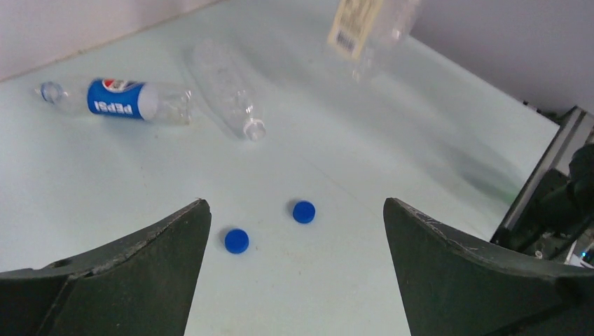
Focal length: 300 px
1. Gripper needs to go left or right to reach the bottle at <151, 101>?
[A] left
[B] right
A
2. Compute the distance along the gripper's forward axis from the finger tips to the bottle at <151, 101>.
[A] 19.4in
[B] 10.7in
B
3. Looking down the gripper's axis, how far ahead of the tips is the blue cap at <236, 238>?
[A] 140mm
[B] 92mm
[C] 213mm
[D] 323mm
B
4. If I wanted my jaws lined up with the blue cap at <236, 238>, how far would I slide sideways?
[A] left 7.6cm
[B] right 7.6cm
A
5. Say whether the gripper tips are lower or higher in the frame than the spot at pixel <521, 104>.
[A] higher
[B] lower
B
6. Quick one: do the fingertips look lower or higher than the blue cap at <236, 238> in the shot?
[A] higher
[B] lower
A
